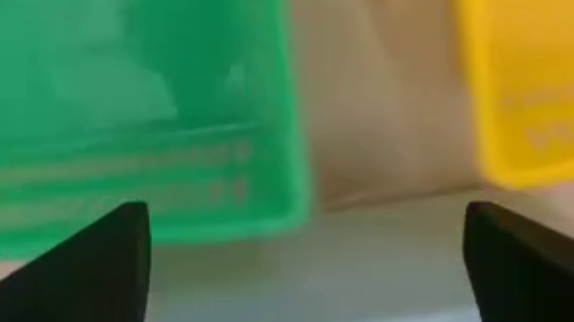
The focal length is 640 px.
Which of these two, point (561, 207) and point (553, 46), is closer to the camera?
point (553, 46)

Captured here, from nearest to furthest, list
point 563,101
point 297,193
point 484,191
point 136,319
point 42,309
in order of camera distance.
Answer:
point 42,309
point 136,319
point 297,193
point 563,101
point 484,191

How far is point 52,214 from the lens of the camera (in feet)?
0.629

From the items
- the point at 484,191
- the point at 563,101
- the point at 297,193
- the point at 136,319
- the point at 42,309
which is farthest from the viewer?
the point at 484,191

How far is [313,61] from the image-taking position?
0.207 m

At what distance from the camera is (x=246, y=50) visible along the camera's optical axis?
203 millimetres

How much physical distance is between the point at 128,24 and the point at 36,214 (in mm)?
67

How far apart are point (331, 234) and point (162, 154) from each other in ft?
0.202

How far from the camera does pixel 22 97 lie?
0.685 ft

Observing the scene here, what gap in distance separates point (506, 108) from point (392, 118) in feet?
0.118

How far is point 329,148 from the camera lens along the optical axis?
217 mm

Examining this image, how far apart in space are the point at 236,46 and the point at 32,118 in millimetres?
74

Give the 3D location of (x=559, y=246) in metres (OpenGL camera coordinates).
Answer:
(0.037, -0.011, -0.089)

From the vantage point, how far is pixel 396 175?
22.1 cm

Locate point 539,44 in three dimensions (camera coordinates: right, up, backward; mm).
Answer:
(79, 37, -202)

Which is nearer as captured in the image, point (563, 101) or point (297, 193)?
point (297, 193)

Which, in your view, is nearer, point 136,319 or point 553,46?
point 136,319

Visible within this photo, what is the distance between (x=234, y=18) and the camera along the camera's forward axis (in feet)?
0.658

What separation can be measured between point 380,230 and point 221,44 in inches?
3.13

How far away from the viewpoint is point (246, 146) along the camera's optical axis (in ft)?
0.673

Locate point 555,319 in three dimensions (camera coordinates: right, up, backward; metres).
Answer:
(0.034, -0.020, -0.083)

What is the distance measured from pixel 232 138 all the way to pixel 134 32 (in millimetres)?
47

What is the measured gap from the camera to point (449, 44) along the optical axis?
0.206 metres
